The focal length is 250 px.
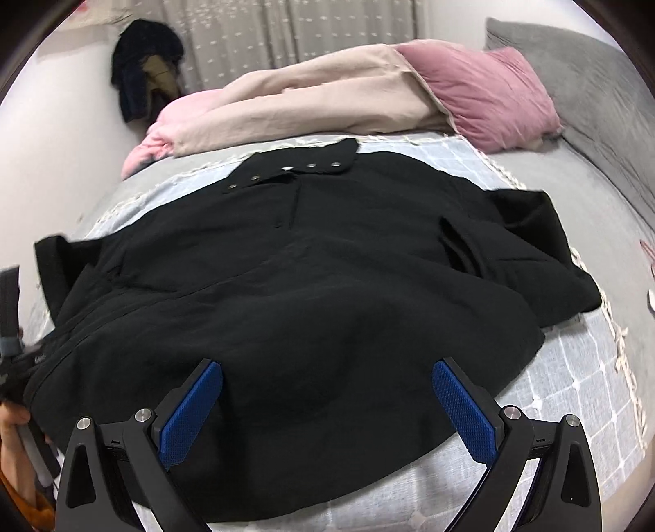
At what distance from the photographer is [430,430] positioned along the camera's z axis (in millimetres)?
147

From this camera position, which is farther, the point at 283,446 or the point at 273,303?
the point at 273,303

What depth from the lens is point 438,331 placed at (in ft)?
0.513

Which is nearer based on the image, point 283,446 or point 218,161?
point 283,446

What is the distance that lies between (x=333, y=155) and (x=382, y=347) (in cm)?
38.4

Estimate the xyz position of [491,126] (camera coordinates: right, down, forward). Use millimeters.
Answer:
(430, -419, 459)

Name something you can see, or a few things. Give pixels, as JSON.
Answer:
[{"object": "orange sleeve", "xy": [24, 506]}, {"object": "bed", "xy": [552, 401]}]

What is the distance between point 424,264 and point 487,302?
0.063 meters

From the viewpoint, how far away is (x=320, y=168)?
15.81 inches

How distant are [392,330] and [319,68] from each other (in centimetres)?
85.9

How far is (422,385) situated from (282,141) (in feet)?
2.134

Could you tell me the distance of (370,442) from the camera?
13.6cm

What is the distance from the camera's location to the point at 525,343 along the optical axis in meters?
0.165

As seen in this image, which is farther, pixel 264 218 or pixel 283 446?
pixel 264 218

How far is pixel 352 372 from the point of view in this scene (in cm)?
14.5

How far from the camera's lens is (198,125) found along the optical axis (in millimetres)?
652

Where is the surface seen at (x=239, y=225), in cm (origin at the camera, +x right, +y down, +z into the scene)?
(-13.0, -9.0, 35.0)

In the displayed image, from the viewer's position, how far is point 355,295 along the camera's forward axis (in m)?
0.157
